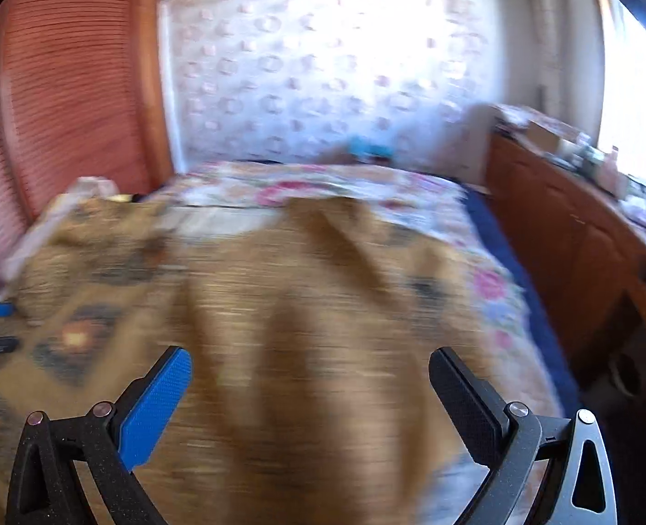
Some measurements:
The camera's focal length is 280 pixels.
Q1. Let me know the depth of the floral bedsheet seen at column 357, row 188. Give it in centimeters. No need to be exact.
A1. about 111 cm

Q2. Hey, which is nearer the camera, the surface at column 143, row 407 or the surface at column 248, row 69?
A2. the surface at column 143, row 407

